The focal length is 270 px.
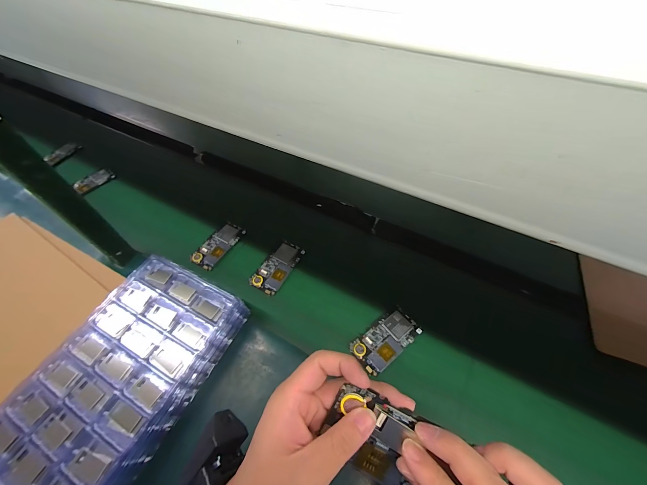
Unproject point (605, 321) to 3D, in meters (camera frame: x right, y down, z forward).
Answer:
(0.601, 0.168, 0.582)

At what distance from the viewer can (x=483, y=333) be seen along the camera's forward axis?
554mm

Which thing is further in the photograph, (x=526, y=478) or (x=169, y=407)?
(x=169, y=407)

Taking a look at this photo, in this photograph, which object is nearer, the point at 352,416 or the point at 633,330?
the point at 352,416

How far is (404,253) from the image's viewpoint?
26.38 inches

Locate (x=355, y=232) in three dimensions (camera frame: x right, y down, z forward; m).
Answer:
(0.083, -0.027, 0.720)

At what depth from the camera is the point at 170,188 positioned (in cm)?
93.7

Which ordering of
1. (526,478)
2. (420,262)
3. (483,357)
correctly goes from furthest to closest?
(420,262), (483,357), (526,478)

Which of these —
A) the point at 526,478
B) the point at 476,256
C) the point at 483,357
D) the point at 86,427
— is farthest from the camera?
the point at 476,256

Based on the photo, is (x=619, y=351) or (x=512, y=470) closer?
(x=512, y=470)

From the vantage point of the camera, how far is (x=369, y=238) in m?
0.698

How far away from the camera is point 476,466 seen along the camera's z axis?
0.578 ft

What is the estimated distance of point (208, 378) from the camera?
1.499 ft

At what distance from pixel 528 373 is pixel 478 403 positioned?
13.1 cm

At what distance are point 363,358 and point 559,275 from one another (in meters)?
0.393

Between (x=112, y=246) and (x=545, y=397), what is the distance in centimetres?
81.8

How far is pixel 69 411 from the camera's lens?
1.253 feet

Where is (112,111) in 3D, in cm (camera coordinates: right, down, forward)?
(-76.1, -47.2, 98.9)

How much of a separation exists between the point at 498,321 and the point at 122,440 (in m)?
0.649

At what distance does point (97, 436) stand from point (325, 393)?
0.361 metres

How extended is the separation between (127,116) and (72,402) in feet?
3.182

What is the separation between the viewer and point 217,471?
0.224 metres

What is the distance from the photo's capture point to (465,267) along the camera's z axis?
0.602 meters
